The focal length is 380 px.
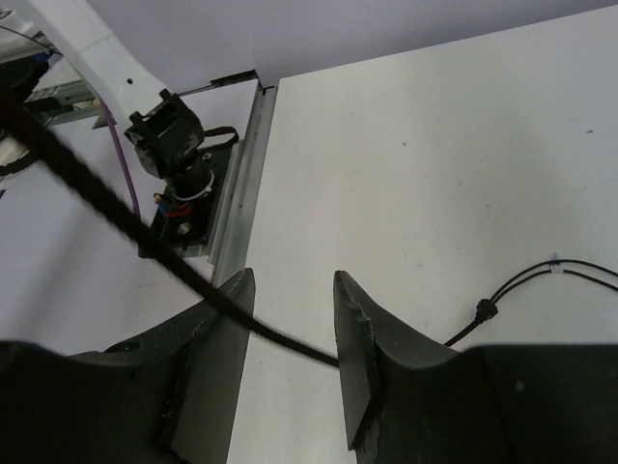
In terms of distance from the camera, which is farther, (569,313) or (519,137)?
(519,137)

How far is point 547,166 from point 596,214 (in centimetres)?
8.0

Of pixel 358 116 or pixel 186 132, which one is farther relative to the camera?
pixel 358 116

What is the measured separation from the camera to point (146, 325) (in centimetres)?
44.4

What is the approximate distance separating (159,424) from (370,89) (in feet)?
2.10

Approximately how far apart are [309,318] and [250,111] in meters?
0.43

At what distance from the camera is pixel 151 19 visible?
67.8 centimetres

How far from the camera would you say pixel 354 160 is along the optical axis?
0.53m

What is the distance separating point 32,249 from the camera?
0.60m

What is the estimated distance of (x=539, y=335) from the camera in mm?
327

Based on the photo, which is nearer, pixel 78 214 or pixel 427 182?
pixel 427 182

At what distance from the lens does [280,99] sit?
0.68 m

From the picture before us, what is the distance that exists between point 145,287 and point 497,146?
48.2cm

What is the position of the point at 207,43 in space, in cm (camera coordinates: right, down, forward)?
(-19.4, -36.7, 71.1)

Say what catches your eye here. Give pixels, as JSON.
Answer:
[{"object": "cable", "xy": [146, 235]}]

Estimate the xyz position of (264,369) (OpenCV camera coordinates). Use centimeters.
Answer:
(-4.5, 13.0, 37.3)

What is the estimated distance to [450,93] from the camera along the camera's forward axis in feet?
1.85

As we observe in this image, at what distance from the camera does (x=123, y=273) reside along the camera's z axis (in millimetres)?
509
